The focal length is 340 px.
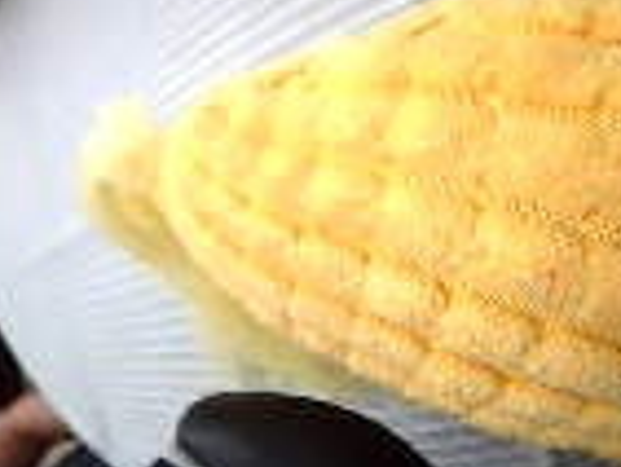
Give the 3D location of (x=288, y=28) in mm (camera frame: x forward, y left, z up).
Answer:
(68, 3, 46)

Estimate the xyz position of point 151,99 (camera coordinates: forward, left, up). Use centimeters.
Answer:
(8.3, 4.4, 3.7)

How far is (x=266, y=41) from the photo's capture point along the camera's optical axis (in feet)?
0.23

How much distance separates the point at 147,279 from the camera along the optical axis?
9.8 centimetres

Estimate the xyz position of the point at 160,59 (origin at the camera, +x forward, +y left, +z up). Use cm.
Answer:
(8.0, 4.0, 4.8)

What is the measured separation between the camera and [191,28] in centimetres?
7.5

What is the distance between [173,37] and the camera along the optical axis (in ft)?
0.25

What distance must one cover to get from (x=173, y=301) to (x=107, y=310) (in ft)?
0.11

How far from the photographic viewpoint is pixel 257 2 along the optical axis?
0.07 metres

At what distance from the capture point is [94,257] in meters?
0.10

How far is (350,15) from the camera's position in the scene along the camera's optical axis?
0.209 ft

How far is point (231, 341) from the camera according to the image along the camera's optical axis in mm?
91

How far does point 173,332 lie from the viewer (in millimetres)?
99
